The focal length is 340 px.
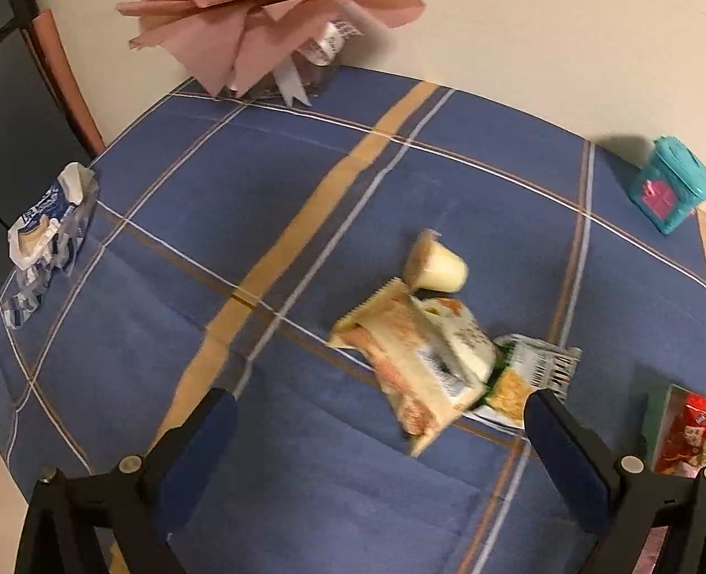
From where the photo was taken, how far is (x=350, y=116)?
1.212 feet

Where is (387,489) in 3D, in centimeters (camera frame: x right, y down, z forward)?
(2.0, 12.8, 18.9)

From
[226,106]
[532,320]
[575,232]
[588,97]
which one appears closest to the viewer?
[532,320]

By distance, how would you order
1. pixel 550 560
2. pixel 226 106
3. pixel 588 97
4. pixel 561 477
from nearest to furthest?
pixel 561 477
pixel 550 560
pixel 588 97
pixel 226 106

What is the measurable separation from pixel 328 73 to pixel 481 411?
45.6 centimetres

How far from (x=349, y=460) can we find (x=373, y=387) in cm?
5.2

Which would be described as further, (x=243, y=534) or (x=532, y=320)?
(x=532, y=320)

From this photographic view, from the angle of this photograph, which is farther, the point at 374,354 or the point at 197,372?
the point at 197,372

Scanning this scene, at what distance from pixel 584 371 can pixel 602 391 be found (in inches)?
0.92

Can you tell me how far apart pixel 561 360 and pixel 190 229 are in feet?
1.087

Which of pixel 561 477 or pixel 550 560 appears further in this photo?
pixel 550 560

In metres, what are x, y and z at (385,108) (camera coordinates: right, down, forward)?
(0.036, -0.217, 0.374)

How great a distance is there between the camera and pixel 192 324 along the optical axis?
0.829ft

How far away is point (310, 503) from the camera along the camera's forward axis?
0.187 m

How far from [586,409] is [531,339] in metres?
0.075

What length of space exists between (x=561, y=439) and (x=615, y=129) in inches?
17.26

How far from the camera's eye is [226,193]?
321 millimetres

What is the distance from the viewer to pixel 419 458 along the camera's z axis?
0.197m

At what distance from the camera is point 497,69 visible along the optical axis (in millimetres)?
343

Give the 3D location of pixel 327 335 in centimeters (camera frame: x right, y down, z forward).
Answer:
(-1.9, 3.5, 24.2)

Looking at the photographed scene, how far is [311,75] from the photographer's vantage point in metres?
0.385

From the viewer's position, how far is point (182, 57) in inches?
9.60

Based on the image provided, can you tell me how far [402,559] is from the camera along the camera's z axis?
0.164m
